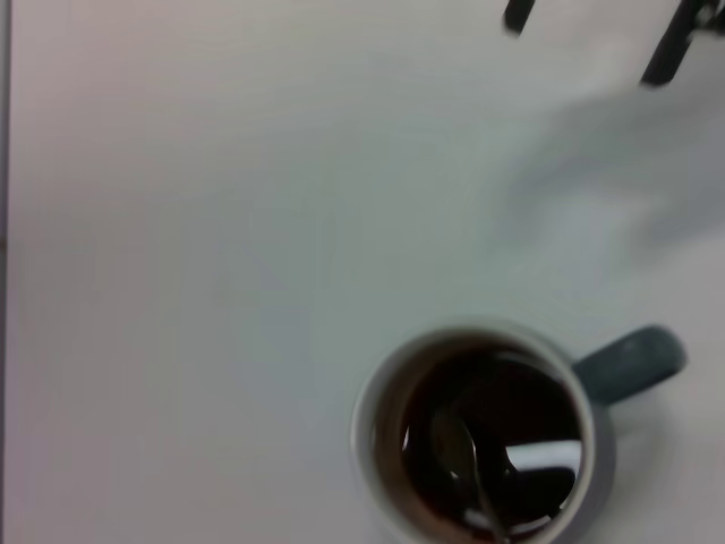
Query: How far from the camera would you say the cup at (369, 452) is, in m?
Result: 0.240 metres
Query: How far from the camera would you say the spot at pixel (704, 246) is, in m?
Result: 0.292 metres
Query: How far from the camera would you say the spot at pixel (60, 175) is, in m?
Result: 0.416 metres
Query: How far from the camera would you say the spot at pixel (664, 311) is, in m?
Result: 0.291 metres
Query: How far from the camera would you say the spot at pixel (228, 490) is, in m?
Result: 0.336 metres
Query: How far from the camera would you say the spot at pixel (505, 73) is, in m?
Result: 0.339 metres
